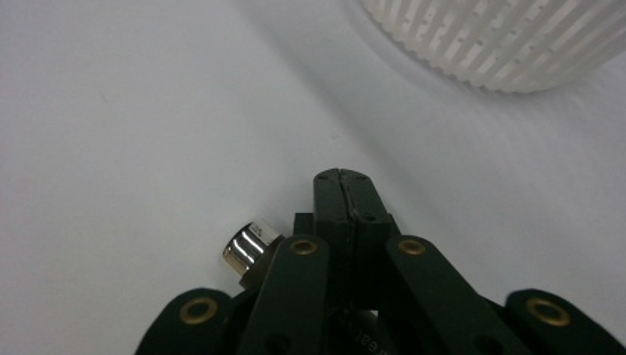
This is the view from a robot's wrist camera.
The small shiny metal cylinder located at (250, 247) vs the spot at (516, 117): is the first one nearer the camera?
yes
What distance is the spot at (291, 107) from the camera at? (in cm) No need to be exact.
13 centimetres
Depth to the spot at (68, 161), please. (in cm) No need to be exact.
12 centimetres
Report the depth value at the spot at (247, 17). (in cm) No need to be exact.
14 centimetres
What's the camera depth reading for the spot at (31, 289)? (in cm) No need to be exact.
10 centimetres
